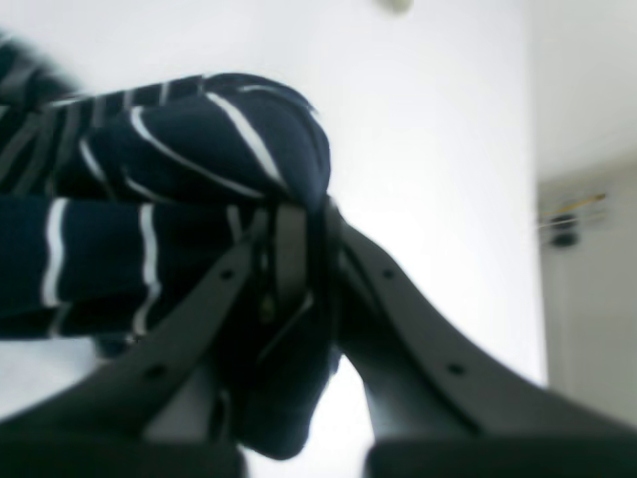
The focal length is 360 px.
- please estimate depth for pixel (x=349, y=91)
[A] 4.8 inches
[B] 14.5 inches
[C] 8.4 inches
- [B] 14.5 inches
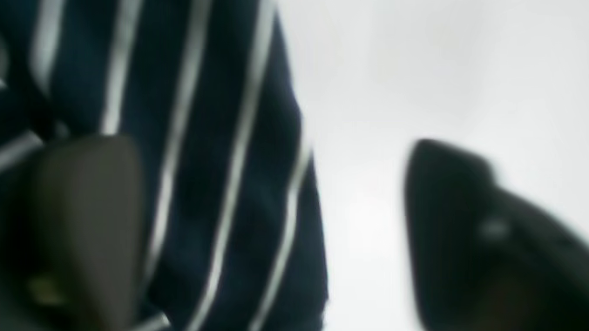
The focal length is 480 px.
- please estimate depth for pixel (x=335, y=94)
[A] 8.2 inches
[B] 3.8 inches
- [A] 8.2 inches
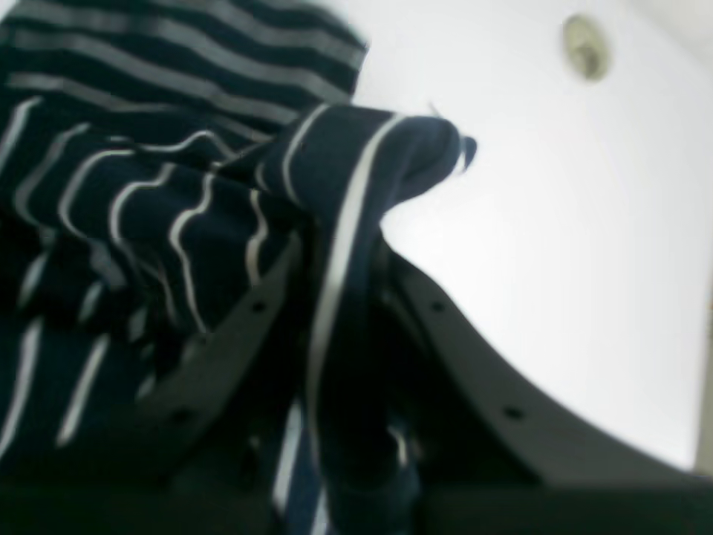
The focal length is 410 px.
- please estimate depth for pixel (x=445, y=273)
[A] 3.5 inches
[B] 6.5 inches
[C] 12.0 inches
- [C] 12.0 inches
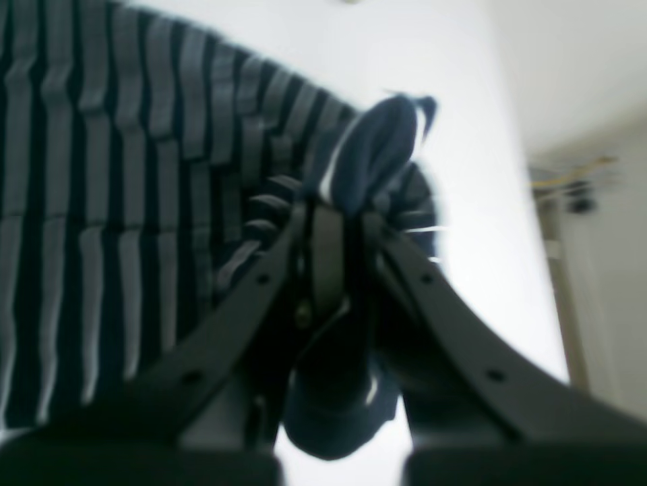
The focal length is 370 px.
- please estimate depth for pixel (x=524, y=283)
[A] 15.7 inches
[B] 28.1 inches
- [A] 15.7 inches
